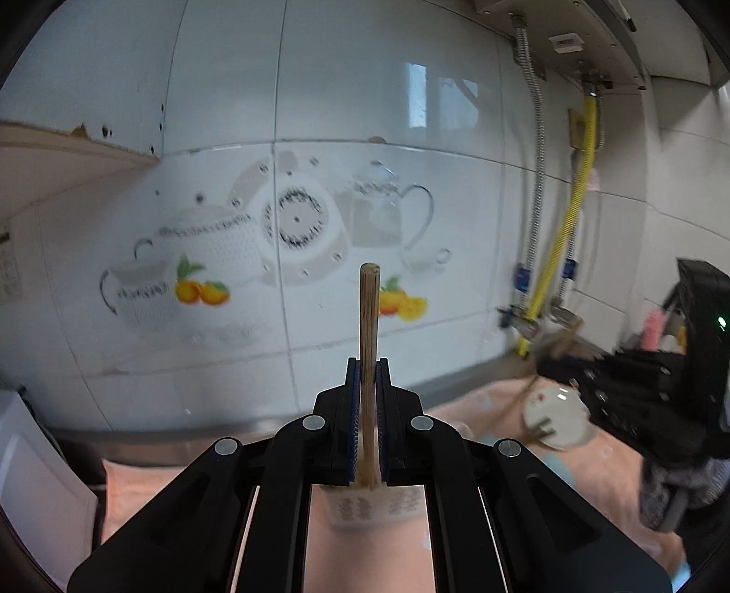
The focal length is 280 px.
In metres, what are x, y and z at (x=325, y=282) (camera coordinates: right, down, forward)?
(-0.047, -0.017, 0.334)

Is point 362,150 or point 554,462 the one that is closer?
point 362,150

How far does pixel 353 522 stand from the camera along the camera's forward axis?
0.289 metres

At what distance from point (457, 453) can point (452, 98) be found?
1.317 feet

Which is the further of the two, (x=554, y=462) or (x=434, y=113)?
(x=554, y=462)

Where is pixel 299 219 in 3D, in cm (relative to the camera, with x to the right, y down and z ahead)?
(-7.1, -8.4, 29.6)

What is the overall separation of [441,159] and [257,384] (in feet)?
1.264

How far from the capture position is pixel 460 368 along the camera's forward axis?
1.604 ft

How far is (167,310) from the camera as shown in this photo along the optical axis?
0.888 ft

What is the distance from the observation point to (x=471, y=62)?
0.947ft

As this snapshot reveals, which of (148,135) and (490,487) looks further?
(148,135)

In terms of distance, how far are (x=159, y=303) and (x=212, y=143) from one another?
0.614 ft

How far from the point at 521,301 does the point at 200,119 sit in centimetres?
53.5

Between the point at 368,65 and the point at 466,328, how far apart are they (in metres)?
0.419

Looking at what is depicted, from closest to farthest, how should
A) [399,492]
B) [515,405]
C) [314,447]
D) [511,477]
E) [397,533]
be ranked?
[511,477], [314,447], [399,492], [397,533], [515,405]

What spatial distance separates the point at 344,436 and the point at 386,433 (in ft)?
0.042

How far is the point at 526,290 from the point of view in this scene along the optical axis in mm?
427

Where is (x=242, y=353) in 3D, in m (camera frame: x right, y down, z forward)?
(-0.152, 0.071, 0.325)

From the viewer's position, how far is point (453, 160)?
1.104ft

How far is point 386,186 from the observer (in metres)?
0.319

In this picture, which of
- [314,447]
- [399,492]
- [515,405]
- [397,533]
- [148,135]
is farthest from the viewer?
[515,405]

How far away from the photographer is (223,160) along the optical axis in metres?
0.242

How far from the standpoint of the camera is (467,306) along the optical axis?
43.7 cm
